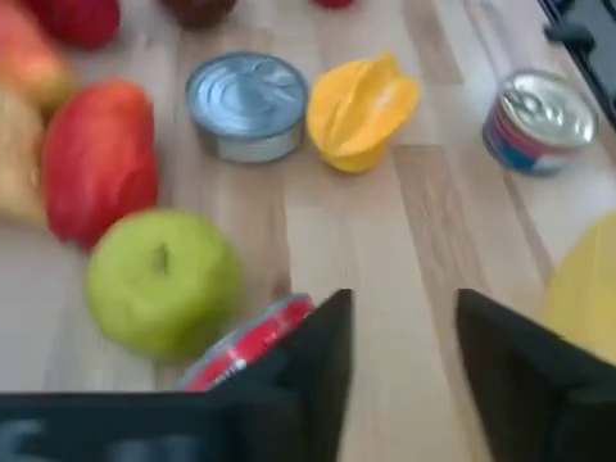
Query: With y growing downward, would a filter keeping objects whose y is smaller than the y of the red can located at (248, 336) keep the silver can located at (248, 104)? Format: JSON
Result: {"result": "yes"}
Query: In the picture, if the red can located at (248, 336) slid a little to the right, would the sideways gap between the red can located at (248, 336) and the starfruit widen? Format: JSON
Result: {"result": "no"}
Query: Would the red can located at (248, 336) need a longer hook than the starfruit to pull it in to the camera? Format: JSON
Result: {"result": "no"}
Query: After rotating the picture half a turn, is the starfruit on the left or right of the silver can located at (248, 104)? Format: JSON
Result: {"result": "left"}
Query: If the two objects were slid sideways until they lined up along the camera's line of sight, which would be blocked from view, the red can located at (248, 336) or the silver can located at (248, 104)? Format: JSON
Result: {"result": "the silver can"}
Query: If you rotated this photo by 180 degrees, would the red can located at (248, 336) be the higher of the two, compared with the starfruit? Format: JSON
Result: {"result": "yes"}
